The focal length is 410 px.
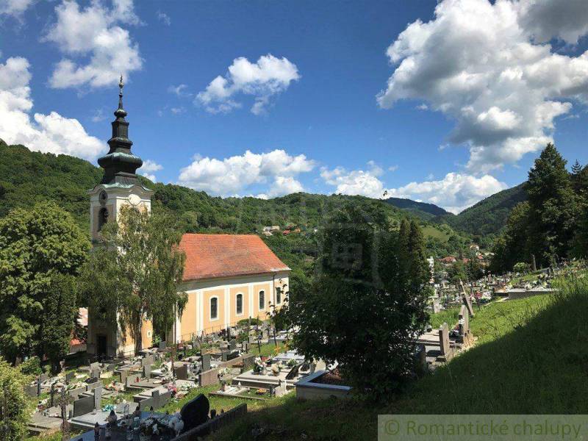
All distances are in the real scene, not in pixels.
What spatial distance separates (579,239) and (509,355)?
13.0 metres

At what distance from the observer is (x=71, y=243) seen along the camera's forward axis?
88.7ft

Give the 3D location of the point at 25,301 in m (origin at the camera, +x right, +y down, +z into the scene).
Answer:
(-16.14, 4.88, 24.48)

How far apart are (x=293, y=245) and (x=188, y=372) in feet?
41.3

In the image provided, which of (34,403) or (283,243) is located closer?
(34,403)

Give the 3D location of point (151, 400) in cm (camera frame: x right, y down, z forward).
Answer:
(-511, 646, 1465)

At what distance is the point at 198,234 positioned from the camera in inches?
1369

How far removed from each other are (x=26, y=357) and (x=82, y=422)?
1415cm

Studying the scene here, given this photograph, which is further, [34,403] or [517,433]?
[34,403]

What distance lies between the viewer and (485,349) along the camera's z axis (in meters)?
9.97

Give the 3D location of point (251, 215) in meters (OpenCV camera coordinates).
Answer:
(-7.10, -0.79, 67.25)

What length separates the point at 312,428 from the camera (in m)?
8.03

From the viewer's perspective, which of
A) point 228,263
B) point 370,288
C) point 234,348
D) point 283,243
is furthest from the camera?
point 283,243

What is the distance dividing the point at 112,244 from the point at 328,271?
71.2 feet

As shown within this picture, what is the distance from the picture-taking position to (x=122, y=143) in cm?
2839

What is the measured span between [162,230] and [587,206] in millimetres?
23694

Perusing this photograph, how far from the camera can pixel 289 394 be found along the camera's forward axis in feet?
43.2

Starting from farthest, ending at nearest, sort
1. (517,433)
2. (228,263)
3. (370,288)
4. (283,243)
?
1. (283,243)
2. (228,263)
3. (370,288)
4. (517,433)

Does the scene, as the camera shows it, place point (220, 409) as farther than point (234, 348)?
No

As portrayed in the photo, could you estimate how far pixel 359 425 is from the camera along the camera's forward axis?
25.1 ft

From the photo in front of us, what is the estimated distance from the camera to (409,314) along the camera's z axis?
8492mm

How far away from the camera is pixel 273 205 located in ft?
218

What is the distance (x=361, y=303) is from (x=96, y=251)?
22.8 meters
